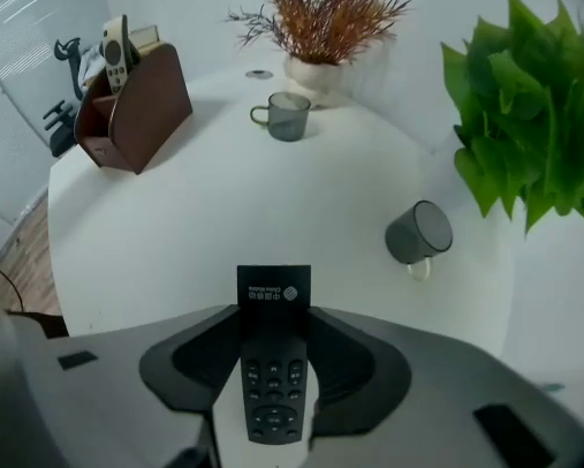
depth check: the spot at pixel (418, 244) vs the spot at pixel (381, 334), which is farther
The spot at pixel (418, 244).

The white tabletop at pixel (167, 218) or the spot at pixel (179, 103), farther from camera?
The spot at pixel (179, 103).

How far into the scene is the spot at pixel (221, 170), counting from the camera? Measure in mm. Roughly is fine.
About 197 millimetres.

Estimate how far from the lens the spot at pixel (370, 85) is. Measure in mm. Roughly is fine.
About 269 millimetres.

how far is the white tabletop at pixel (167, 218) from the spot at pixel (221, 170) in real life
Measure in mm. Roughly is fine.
About 87 millimetres.

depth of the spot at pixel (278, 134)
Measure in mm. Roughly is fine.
About 223 millimetres.

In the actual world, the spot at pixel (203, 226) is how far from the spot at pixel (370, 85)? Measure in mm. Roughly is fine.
About 395 millimetres.

